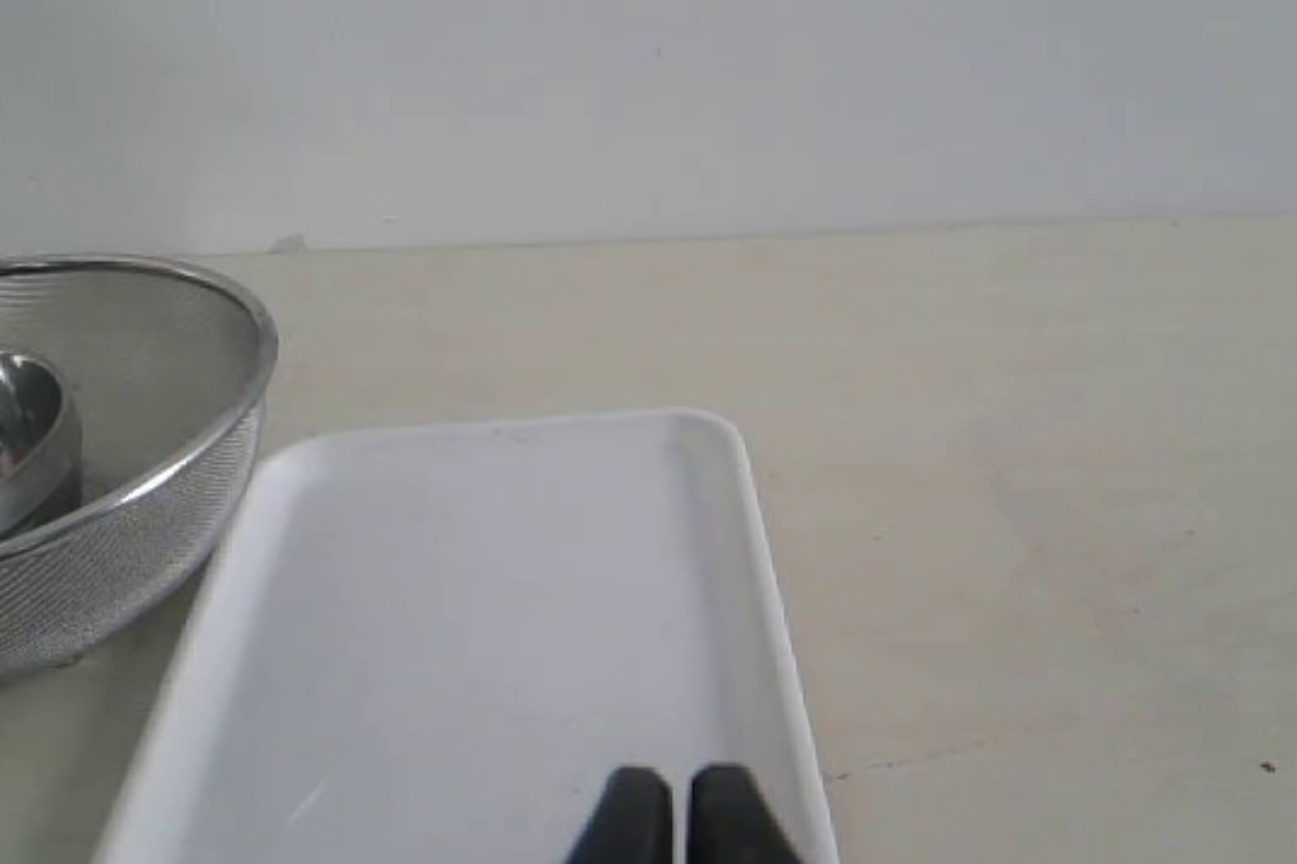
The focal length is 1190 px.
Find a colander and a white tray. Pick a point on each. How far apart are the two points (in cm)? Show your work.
Colander: pixel (163, 349), depth ~ 46.0 cm
White tray: pixel (453, 623), depth ~ 40.2 cm
Gap across the image ~ 15.8 cm
Depth gap = 46.0 - 40.2 = 5.8 cm
Total distance = sqrt(gap across the image**2 + depth gap**2) = sqrt(15.8**2 + 5.8**2) = 16.8 cm
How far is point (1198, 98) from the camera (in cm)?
62.0
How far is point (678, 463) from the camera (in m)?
0.47
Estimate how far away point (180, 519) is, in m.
0.38
